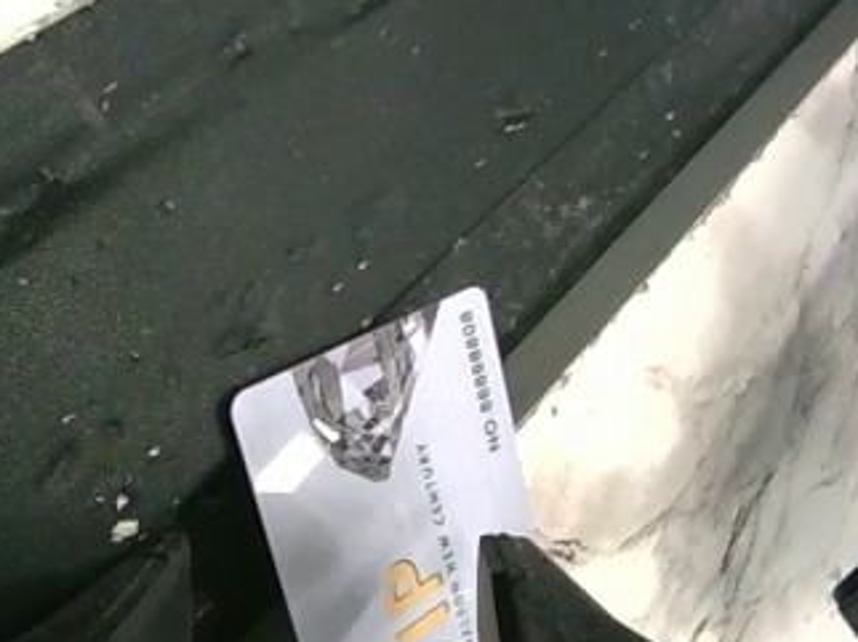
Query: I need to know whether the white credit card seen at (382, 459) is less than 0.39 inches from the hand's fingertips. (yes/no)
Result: no
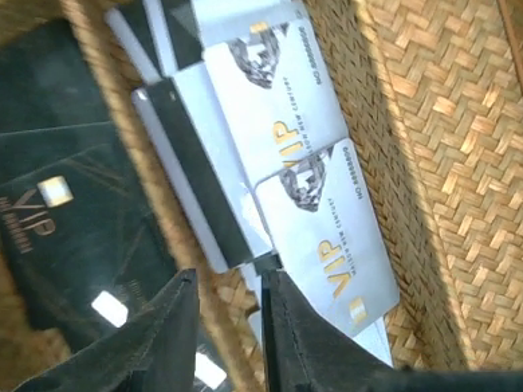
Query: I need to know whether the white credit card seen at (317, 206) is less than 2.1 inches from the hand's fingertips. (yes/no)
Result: no
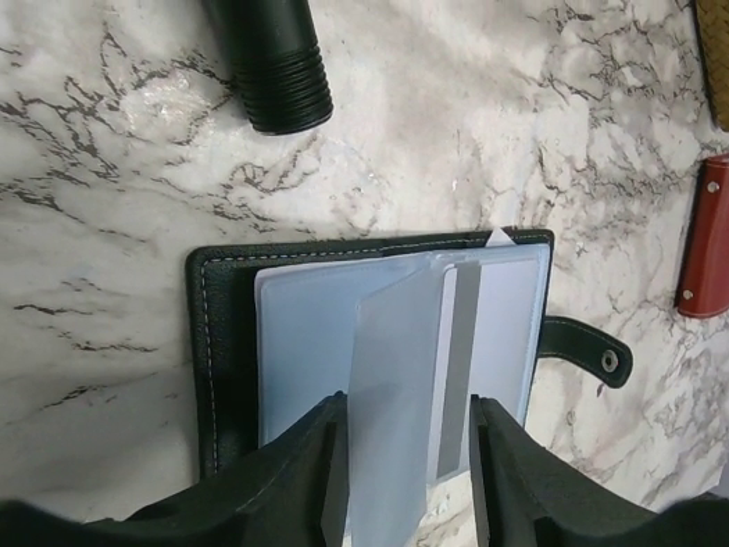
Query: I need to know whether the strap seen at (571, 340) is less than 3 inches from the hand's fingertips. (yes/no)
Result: no
